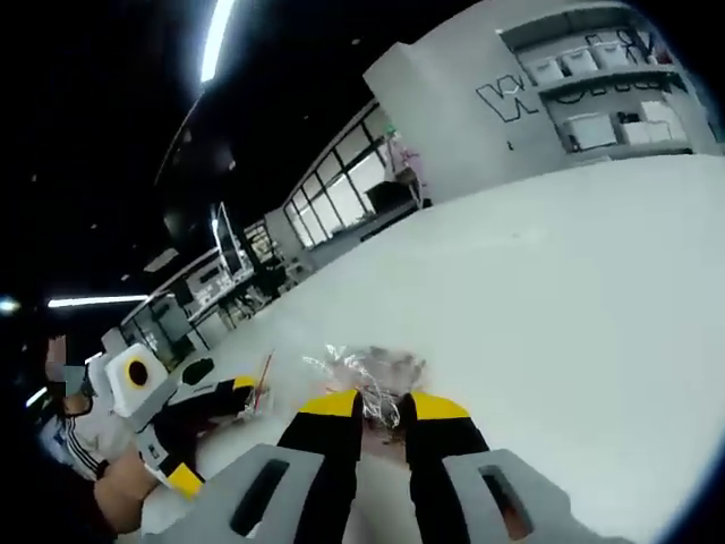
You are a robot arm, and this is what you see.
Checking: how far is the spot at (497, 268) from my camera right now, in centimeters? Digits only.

25.2

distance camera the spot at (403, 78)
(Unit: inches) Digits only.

78.3

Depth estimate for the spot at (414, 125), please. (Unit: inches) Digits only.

90.7

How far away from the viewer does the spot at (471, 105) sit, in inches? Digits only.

73.3

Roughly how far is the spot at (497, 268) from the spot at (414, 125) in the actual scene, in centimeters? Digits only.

273.9

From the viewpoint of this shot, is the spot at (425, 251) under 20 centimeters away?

no

